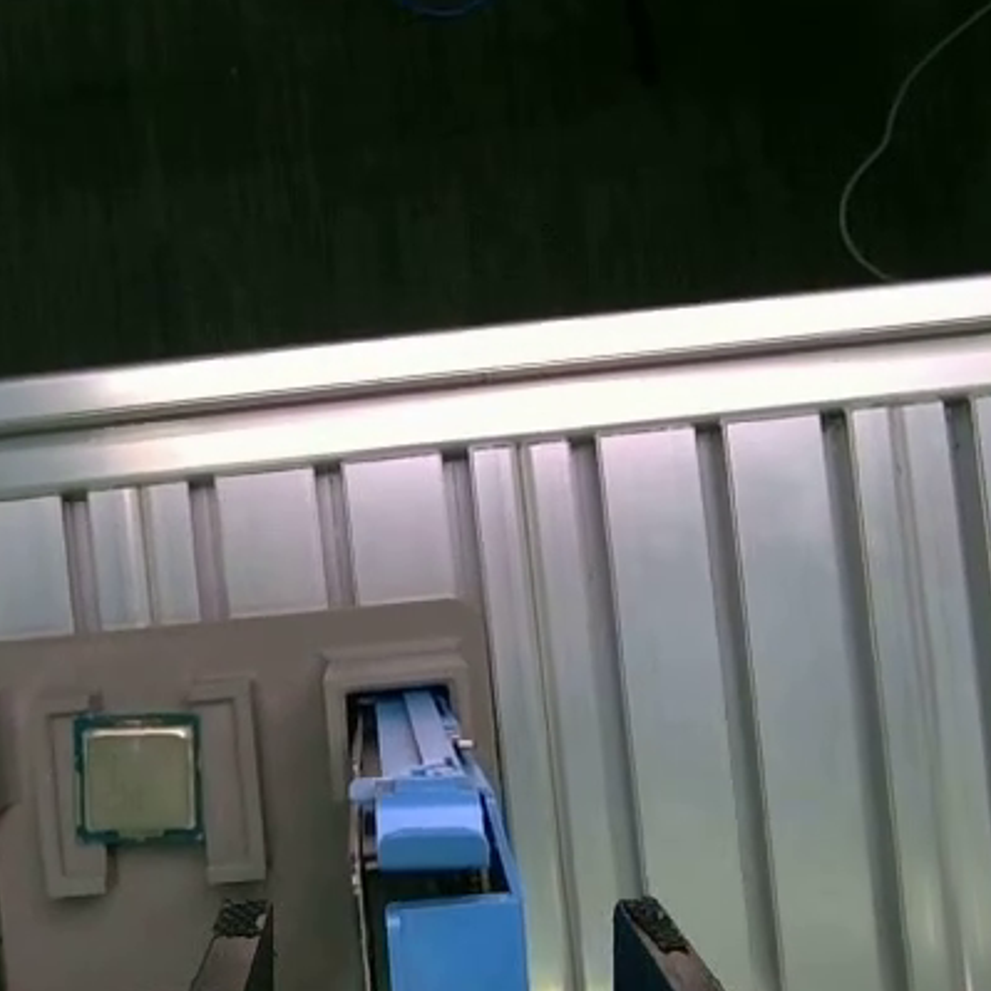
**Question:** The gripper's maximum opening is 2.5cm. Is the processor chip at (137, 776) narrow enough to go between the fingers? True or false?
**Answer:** false

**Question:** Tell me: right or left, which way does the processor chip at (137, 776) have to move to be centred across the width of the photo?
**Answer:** right

